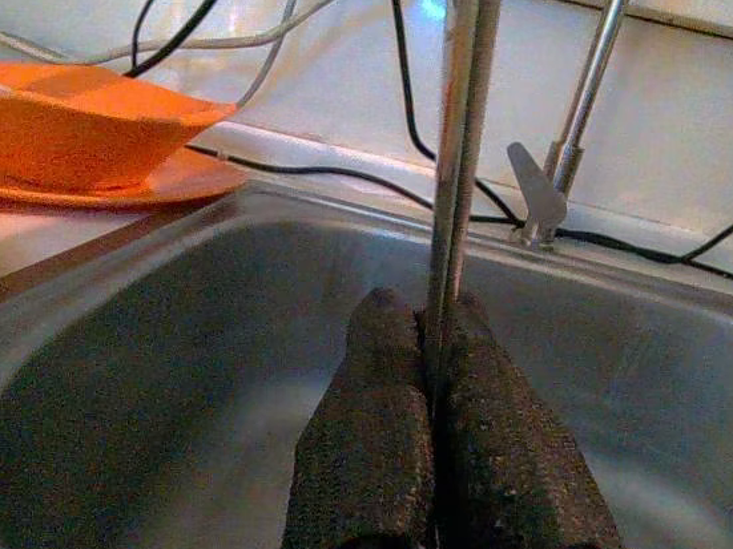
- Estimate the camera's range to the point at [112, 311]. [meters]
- 0.242 m
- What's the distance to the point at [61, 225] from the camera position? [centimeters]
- 28.7 cm
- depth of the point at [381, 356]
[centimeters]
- 7.2 cm
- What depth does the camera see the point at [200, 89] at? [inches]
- 19.0 in
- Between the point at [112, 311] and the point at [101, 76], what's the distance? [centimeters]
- 25.9 cm
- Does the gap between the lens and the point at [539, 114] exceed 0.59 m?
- no
